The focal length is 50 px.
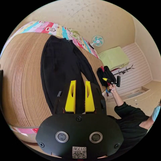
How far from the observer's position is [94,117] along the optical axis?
47 mm

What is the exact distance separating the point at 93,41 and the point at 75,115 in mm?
1475

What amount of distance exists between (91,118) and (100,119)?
11 millimetres

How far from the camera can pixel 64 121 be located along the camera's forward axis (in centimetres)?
4.2

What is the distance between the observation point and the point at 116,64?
1468 millimetres

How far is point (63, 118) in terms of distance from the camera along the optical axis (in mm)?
44

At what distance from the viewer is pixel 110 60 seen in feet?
5.18

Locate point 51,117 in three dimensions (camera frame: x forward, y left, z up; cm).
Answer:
(4.3, 3.8, -4.5)

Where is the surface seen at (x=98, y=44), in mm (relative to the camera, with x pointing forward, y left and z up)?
(978, -479, 1002)

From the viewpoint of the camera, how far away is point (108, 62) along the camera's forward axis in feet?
5.32

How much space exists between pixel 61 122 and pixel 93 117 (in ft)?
0.12

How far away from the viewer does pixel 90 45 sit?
3.360ft

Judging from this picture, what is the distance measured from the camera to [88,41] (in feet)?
3.50

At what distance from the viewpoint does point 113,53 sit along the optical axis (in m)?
1.46

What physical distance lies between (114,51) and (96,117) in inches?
91.81

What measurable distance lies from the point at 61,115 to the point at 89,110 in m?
0.04

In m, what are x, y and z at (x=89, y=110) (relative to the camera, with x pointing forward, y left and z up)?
(0.062, -0.013, -0.041)
